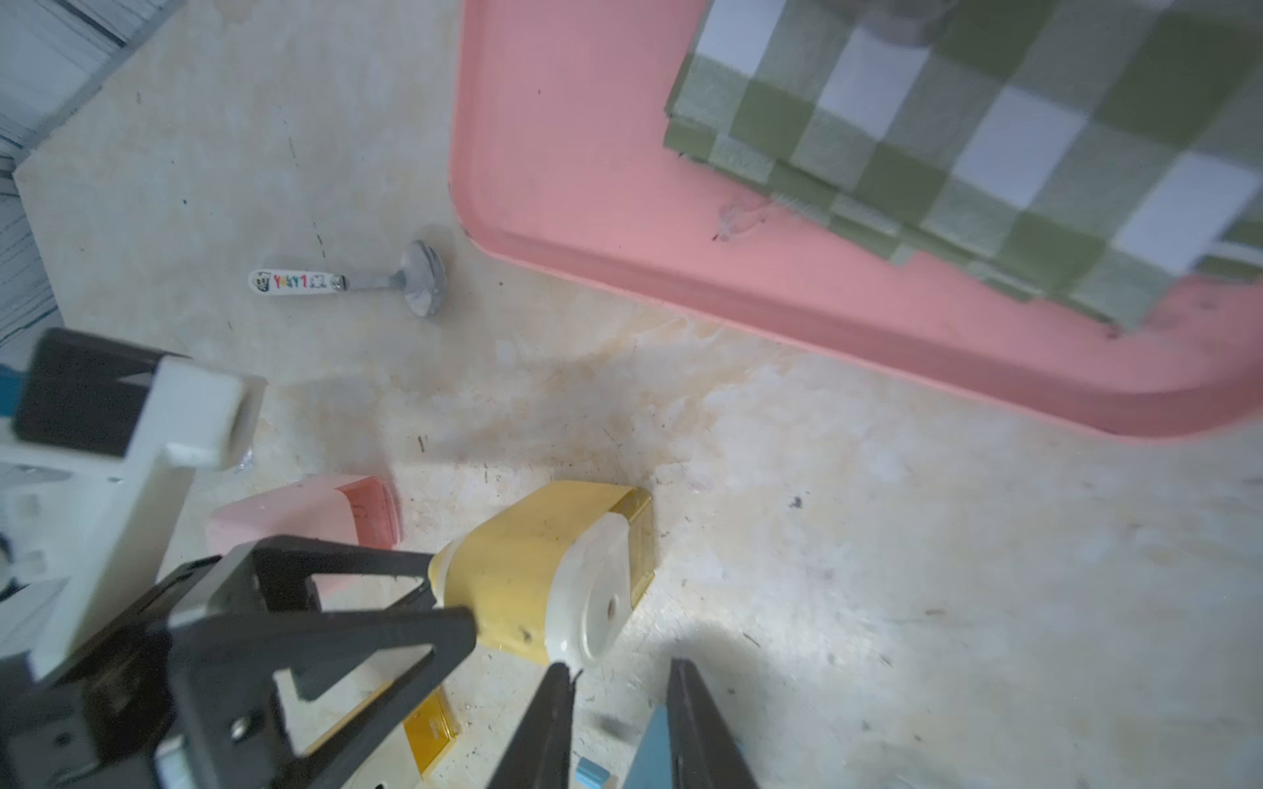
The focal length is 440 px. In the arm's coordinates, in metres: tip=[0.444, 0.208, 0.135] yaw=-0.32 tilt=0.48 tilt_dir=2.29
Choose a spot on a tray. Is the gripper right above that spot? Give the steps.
Tray: at (576, 198)
Going straight down, the gripper lands at: (736, 469)
Offset right in the picture ≈ -0.080 m
Offset up in the picture ≈ 0.114 m
Picture right, in the arm's axes = (cos(yaw), sin(yaw)) = (cos(-0.32), sin(-0.32)) = (0.949, -0.315)
Picture up, in the arm's axes = (-sin(yaw), cos(yaw)) = (0.315, 0.949)
Move = offset right * picture right + offset up * picture up = -0.080 * (0.949, -0.315) + 0.114 * (0.315, 0.949) = (-0.040, 0.133) m
New position = tip + move = (0.444, 0.208) + (-0.040, 0.133) = (0.404, 0.341) m
Distance to move = sqrt((-0.040)^2 + 0.133^2) = 0.139 m
Lined up (within 0.02 m)? 0.139 >= 0.02, so no
